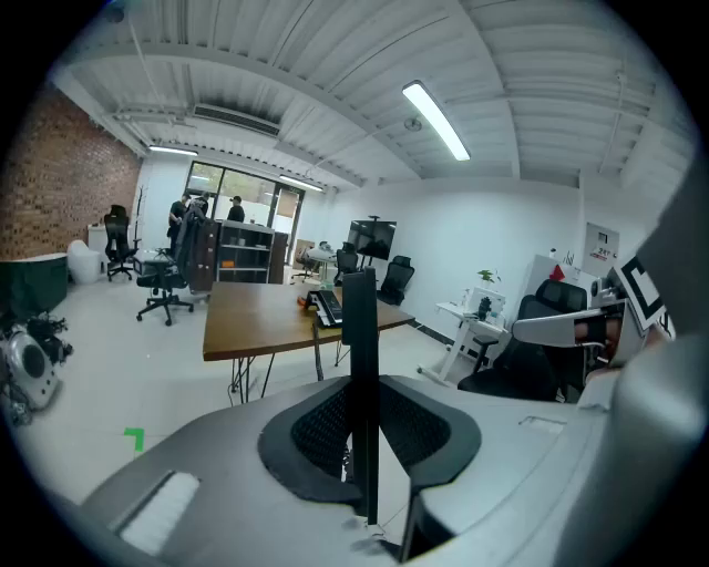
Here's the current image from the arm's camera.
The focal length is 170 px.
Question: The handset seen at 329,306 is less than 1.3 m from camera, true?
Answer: Yes

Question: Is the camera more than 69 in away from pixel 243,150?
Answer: Yes

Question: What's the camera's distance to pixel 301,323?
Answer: 558 mm

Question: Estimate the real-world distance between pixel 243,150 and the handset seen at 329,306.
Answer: 4426 mm

